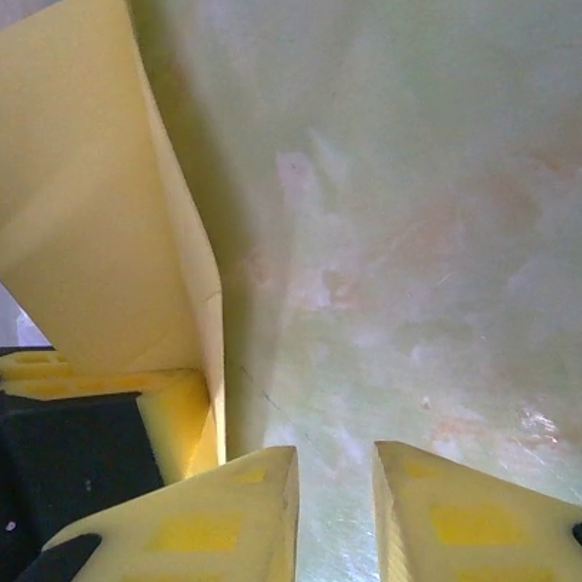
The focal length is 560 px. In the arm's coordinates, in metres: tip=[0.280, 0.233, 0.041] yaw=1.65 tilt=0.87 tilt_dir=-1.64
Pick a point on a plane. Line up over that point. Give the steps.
Plane: pixel (64, 196)
Going straight down, the gripper lands at: (444, 404)
Error right in the picture ≈ -0.107 m
Error up in the picture ≈ 0.032 m
Picture right, in the arm's axes = (cos(yaw), sin(yaw)) = (cos(1.65), sin(1.65)) = (-0.079, 0.997)
Picture up, in the arm's axes = (-sin(yaw), cos(yaw)) = (-0.997, -0.079)
Move = error right × picture right + error up × picture up = -0.107 × (-0.079, 0.997) + 0.032 × (-0.997, -0.079) = (-0.023, -0.109) m
Goal = tip + move = (0.280, 0.233) + (-0.023, -0.109) = (0.257, 0.124) m
Length of the move = √((-0.023)² + (-0.109)²) = 0.111 m
Lined up before the move (within 0.02 m)? 0.111 ≥ 0.02, so no
